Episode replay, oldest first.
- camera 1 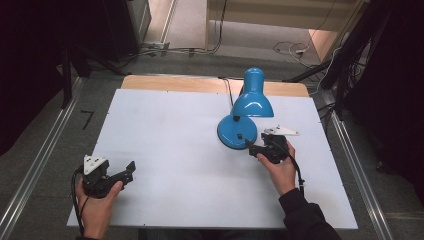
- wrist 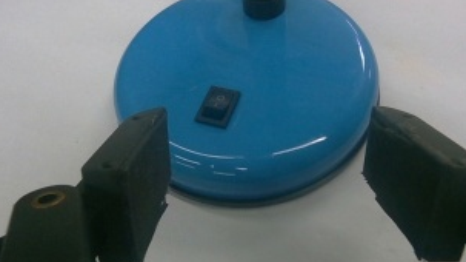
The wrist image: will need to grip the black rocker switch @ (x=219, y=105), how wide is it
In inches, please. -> About 0.5in, judging by the image.
